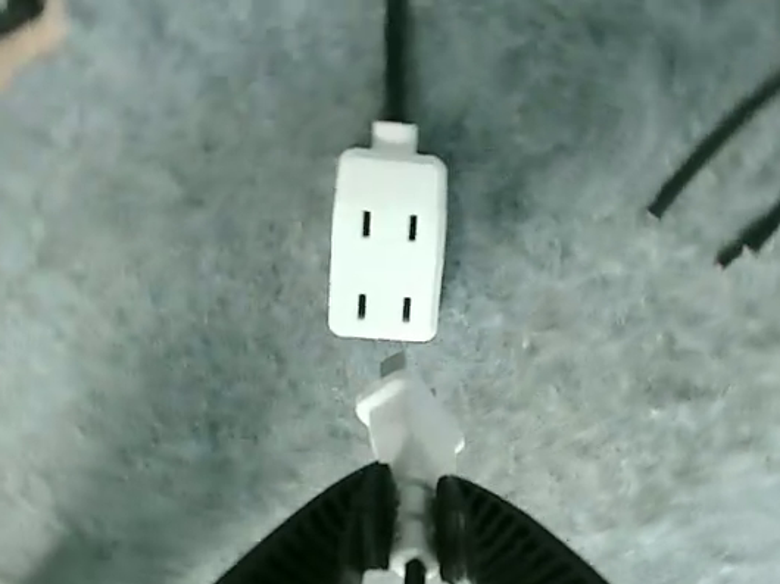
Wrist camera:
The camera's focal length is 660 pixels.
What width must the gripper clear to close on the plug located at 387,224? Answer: 2.9 centimeters.
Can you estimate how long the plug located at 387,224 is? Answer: 5.6 centimeters.
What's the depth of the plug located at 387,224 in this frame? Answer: 17.0 centimeters.
